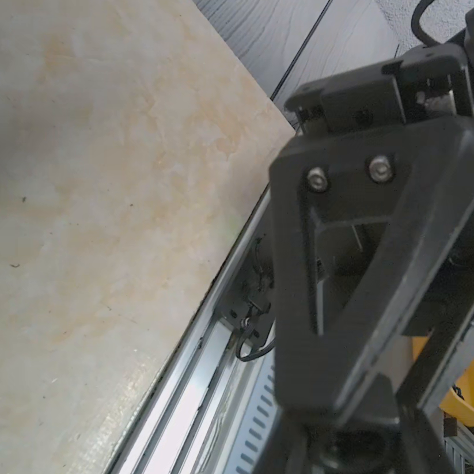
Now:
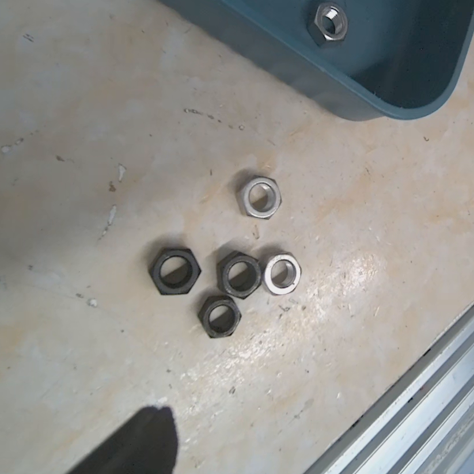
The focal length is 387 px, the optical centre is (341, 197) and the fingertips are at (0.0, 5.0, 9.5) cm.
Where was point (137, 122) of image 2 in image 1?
out of view
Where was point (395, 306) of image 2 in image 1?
[39, 455]
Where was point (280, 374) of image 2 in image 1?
out of view
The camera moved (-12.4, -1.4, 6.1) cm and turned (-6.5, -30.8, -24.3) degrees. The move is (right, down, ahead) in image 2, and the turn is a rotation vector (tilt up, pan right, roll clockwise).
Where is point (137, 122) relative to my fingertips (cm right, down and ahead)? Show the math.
Same point in image 1: out of view, so can't triangulate
Depth by eye: about 20.8 cm
Right of the camera: about -11.0 cm
Down from the camera: about -3.8 cm
Offset = (right, down, depth) - fingertips = (-11.0, -3.8, 20.8) - (0.0, 5.0, 9.5) = (-11.0, -8.8, 11.3) cm
Between the fingers? no
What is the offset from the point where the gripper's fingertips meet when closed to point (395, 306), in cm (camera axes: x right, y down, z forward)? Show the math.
Same point in image 1: (39, 455)
Lens distortion: small
With the camera's turn undone = (39, 455) rotated by (6.5, 30.8, 24.3) degrees = (248, 277)
Parallax in x = 248 - 395 = -147 px
Pixels from centre = 248 - 341 = -93 px
Depth = (focal length * move right - pixels from centre * move ahead) / parallax = (387 * (-12.4) - (-93) * 6.1) / (-147) = (-4798.8 - (-567.3)) / (-147) = -4231.5 / (-147) = 28.8 cm
Right of the camera: about 4.1 cm
Down from the camera: about 7.5 cm
Offset = (right, down, depth) - fingertips = (4.1, 7.5, 28.8) - (0.0, 5.0, 9.5) = (4.1, 2.5, 19.3) cm
Between the fingers? no
